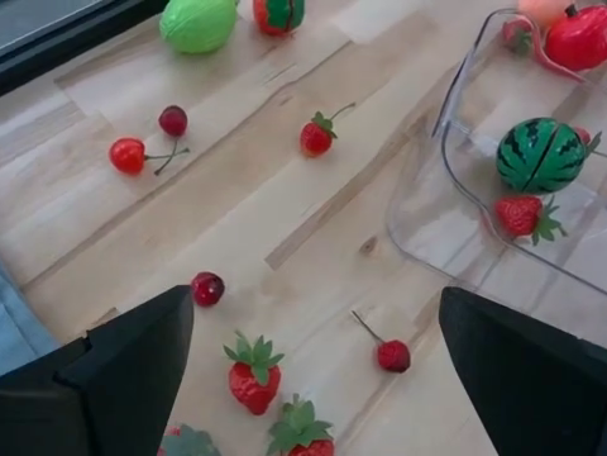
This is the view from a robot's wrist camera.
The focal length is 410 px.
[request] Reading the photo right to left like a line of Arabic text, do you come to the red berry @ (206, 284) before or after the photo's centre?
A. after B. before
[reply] A. after
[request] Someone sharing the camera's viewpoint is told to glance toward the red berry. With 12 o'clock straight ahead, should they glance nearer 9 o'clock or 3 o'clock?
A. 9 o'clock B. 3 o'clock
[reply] A. 9 o'clock
